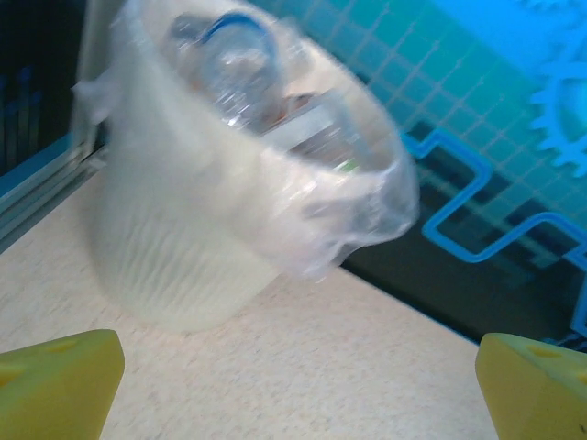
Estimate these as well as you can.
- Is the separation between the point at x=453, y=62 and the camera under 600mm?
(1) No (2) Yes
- (2) Yes
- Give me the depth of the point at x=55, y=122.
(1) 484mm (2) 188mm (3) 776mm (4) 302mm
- (1) 484mm
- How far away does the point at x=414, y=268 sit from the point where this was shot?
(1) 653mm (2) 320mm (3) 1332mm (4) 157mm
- (1) 653mm
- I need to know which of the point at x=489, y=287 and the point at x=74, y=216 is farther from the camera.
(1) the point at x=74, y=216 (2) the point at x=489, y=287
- (2) the point at x=489, y=287
